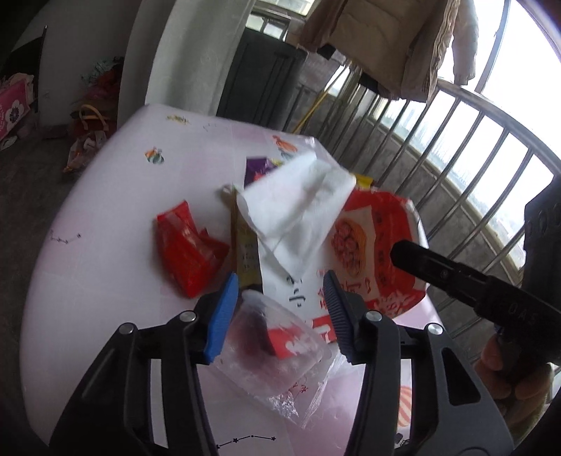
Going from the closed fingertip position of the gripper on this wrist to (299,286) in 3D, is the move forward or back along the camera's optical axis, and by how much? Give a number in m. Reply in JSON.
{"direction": "forward", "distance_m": 0.059}

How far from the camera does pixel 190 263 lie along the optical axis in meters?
0.188

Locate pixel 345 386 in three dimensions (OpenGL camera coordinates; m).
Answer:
(0.066, -0.167, -0.167)

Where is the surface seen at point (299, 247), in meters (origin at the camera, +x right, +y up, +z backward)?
(0.016, -0.021, -0.192)

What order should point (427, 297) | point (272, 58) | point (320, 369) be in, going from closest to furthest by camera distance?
point (320, 369) < point (427, 297) < point (272, 58)

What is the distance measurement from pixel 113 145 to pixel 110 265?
0.862ft

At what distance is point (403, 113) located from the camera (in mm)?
973

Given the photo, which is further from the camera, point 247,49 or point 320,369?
point 247,49

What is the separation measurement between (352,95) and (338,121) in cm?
26.0

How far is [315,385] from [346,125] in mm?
1647

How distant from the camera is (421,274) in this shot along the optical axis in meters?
0.111

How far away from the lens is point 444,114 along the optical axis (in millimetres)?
726

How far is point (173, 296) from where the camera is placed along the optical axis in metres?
0.179

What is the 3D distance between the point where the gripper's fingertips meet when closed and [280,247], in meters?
0.054

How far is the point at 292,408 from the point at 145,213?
0.269 m

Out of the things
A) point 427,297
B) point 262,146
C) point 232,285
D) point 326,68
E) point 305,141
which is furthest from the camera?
point 326,68

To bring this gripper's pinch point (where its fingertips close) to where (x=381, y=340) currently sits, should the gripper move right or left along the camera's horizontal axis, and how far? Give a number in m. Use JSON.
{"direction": "right", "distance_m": 0.034}

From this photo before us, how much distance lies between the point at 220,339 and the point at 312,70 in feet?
5.013

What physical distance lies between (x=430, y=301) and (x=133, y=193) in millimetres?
515

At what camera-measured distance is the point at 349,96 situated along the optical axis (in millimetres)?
1453

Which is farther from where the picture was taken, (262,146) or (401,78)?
(401,78)

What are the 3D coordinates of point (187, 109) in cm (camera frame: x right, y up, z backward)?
(-39.5, 48.0, -74.9)

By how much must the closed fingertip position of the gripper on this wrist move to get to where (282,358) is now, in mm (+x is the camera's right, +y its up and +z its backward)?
(1, -72, -16)

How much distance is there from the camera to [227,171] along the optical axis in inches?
14.28

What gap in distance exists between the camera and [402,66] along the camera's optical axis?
1.970 feet

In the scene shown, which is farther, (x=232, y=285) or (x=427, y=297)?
(x=427, y=297)

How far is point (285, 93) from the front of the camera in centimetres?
91.4
